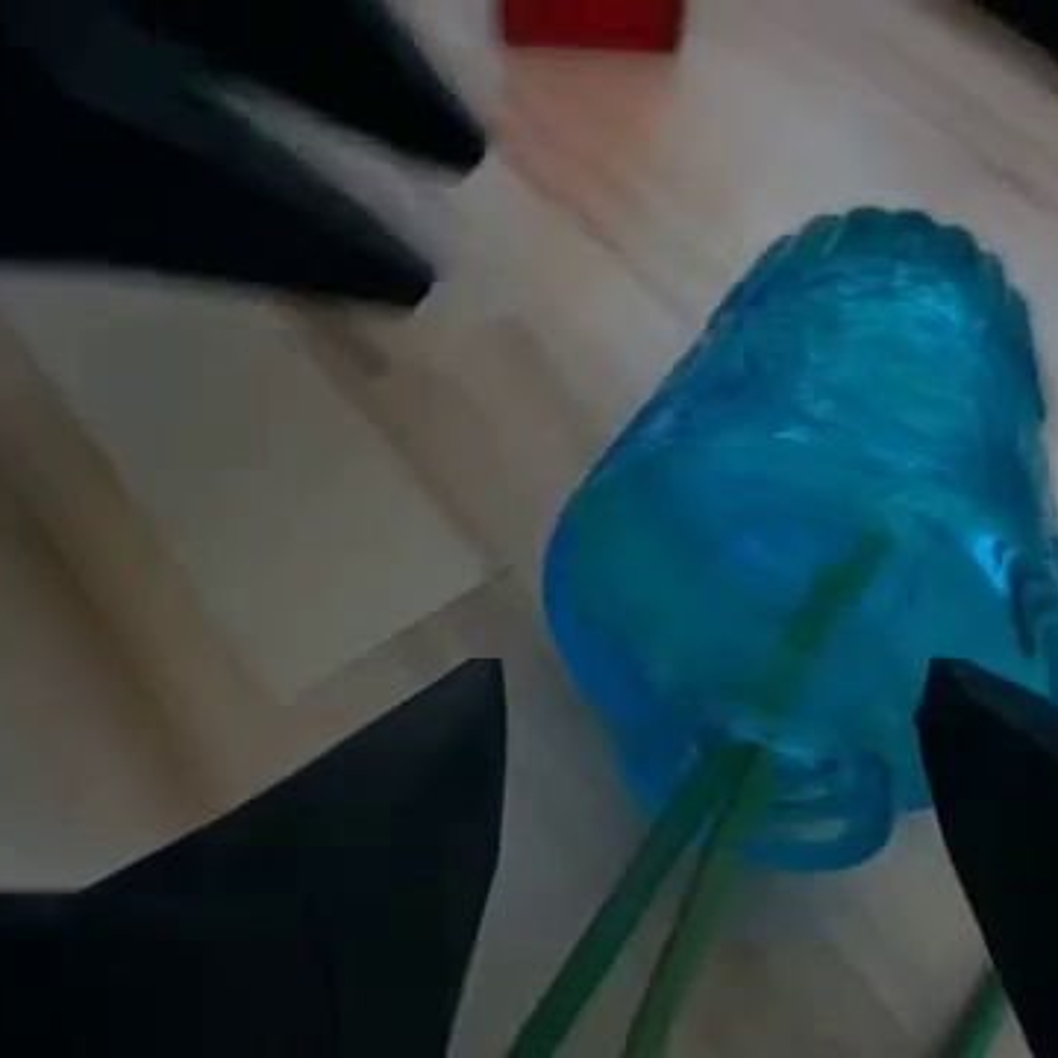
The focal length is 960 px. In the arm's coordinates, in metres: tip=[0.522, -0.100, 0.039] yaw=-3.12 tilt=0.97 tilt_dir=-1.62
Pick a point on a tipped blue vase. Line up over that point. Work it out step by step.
Tipped blue vase: at (818, 515)
Going straight down, the gripper lands at: (703, 756)
Offset right in the image ~ 0.010 m
Offset up in the image ~ 0.019 m
Image right, in the arm's axes = (cos(yaw), sin(yaw)) = (cos(-3.12), sin(-3.12)) = (-1.000, -0.022)
Image up, in the arm's axes = (-sin(yaw), cos(yaw)) = (0.022, -1.000)
Move = offset right * image right + offset up * image up = 0.010 * (-1.000, -0.022) + 0.019 * (0.022, -1.000) = (-0.010, -0.019) m
Goal = tip + move = (0.522, -0.100) + (-0.010, -0.019) = (0.512, -0.119) m
Distance to move = sqrt((-0.010)**2 + (-0.019)**2) = 0.021 m
Lined up before the move (within 0.02 m)? 0.021 >= 0.02, so no
